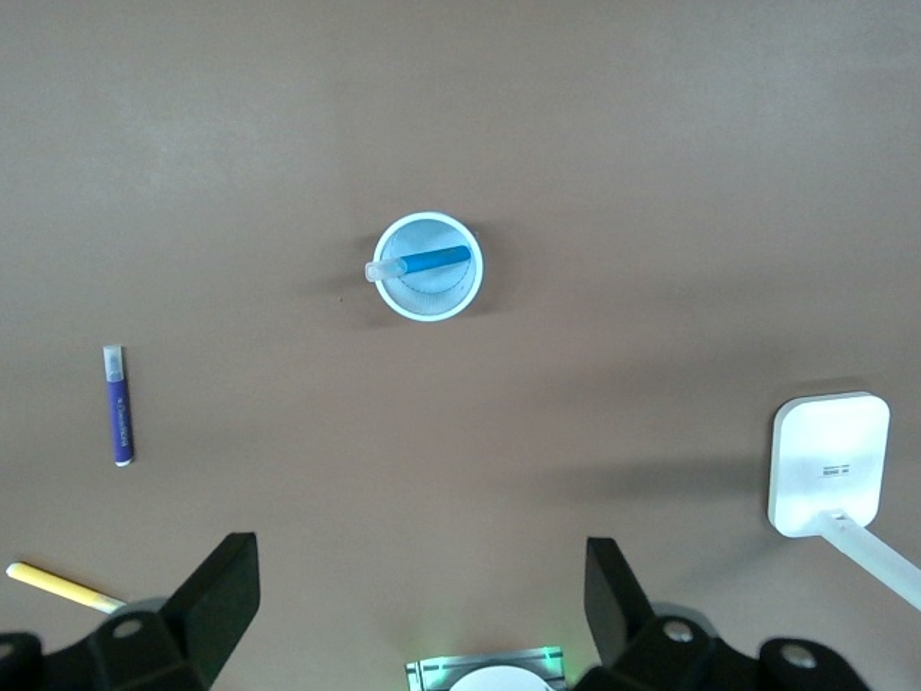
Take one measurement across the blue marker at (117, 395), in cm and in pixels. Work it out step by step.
Physical size ~ 13.1 cm
Edges: (113, 346), (125, 465)
Apparent size = sqrt((125 - 113)**2 + (465 - 346)**2) = 120 px
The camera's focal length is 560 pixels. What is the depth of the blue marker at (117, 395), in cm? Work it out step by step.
Depth = focal length * physical size / apparent size = 560 * 13.1 / 120 = 61.1 cm
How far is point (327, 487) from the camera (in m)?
0.616
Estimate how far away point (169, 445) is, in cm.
59.8
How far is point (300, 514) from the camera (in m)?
0.625
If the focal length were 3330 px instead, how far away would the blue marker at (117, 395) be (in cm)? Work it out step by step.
Depth = focal length * physical size / apparent size = 3330 * 13.1 / 120 = 363.5 cm
